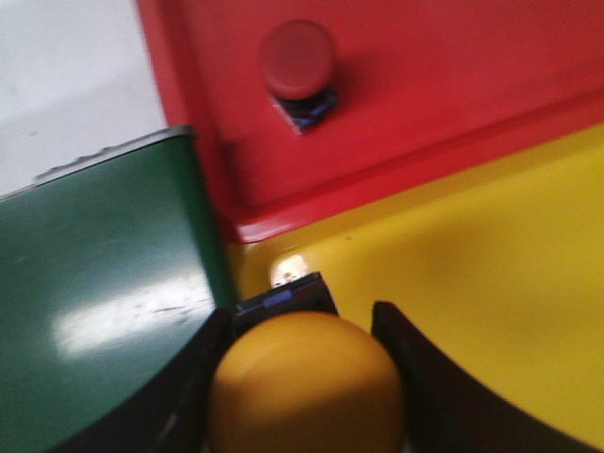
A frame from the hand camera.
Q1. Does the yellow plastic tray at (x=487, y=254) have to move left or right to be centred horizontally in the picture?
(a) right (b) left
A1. b

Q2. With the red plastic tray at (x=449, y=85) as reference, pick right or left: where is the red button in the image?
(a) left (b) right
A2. a

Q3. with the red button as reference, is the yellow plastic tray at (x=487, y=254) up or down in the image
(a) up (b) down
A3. b

